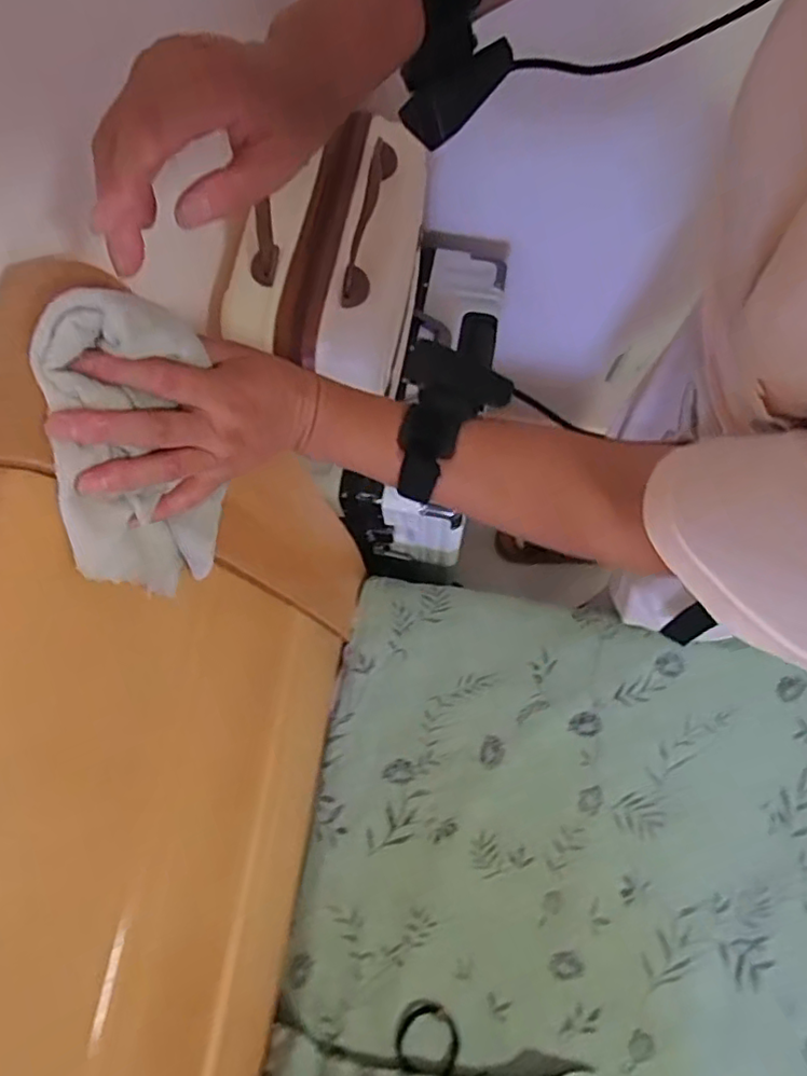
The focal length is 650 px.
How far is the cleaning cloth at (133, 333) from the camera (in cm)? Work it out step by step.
Edge pixels: (115, 289), (151, 593)
Physical size ≈ 16.6 cm
Size in the image = √((151 − 115)² + (593 − 289)²) = 306 px
Distance = focal length × physical size ÷ size in the image = 650 × 16.6 ÷ 306 = 35.3 cm
